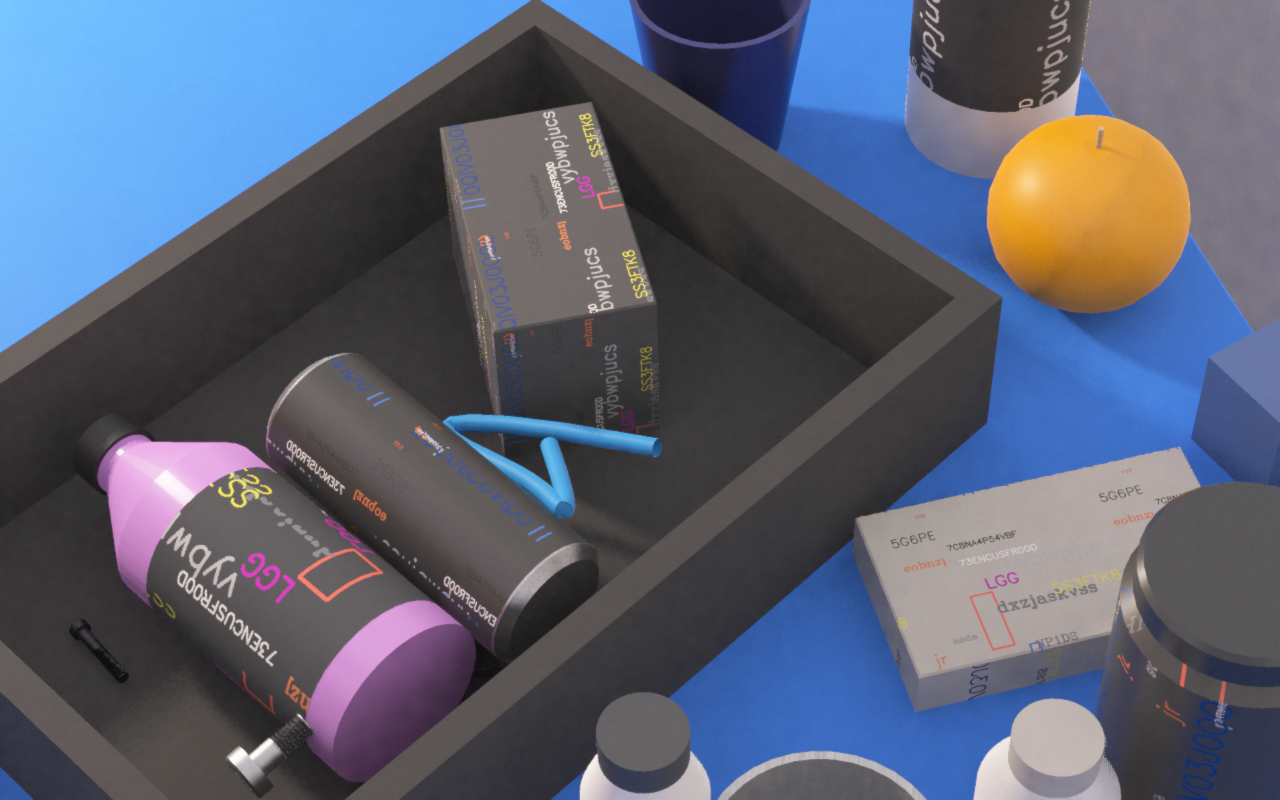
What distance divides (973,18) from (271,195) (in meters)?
0.30

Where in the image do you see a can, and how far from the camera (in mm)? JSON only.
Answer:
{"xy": [430, 504], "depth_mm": 935}

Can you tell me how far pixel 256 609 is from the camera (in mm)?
924

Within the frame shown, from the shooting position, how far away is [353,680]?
900 millimetres

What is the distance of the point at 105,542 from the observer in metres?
1.02

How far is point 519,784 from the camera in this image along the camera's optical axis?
36.20 inches

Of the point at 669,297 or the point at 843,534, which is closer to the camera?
the point at 843,534

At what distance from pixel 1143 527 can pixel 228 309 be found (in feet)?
1.24

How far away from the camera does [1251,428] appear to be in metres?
1.01

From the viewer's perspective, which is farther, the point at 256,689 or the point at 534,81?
the point at 534,81

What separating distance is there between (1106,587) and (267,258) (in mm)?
363

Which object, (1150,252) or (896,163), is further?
(896,163)

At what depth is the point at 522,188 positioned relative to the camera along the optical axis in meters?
1.04

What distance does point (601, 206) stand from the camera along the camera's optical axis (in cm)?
103.3

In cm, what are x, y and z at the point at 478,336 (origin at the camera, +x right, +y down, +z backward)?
(-6.6, -2.6, -106.7)

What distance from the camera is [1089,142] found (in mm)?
1055

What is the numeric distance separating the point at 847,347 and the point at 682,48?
0.14 metres

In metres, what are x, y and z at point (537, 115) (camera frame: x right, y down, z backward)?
(-0.042, -0.117, -1.069)
